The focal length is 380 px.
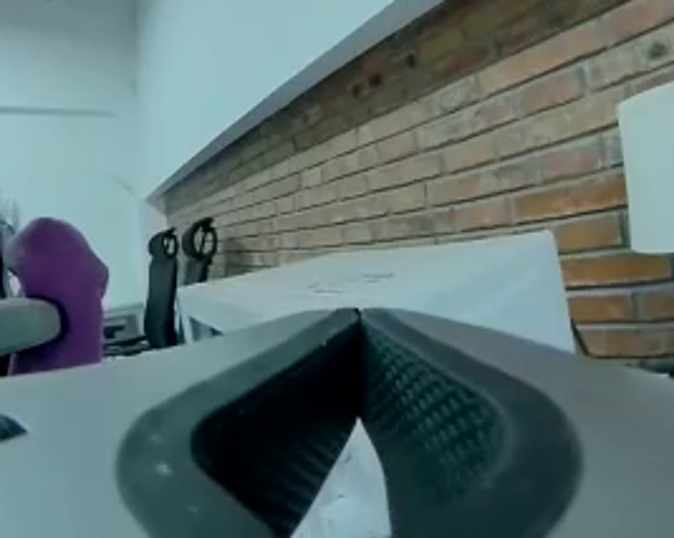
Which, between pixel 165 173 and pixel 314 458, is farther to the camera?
pixel 165 173

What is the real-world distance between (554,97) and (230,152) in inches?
52.98

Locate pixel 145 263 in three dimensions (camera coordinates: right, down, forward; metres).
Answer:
(-1.438, 0.026, 2.816)

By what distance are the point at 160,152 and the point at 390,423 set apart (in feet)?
7.637

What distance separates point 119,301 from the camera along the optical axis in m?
2.713

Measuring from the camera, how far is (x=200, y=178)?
6.407ft

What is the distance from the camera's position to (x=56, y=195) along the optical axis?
96.38 inches

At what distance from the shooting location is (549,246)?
15.35 inches

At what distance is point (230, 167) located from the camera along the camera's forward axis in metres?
1.581

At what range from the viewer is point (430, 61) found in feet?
2.199

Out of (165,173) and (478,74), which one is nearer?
(478,74)

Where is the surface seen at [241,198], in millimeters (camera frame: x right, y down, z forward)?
(-397, -276, 1547)

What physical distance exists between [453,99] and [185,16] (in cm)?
152.0

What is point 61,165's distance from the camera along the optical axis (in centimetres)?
243.8

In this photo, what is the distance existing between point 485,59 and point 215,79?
40.54 inches

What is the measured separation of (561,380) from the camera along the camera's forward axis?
0.251ft

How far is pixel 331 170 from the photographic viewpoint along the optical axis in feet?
3.331

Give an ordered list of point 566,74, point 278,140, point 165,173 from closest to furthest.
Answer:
point 566,74 → point 278,140 → point 165,173

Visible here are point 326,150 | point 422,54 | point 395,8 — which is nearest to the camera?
point 395,8

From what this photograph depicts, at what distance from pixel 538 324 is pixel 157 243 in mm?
2200

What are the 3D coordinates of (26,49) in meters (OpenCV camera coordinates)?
(-2.447, -1.446, 2.136)

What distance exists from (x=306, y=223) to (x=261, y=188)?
324 mm

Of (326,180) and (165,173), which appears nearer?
(326,180)
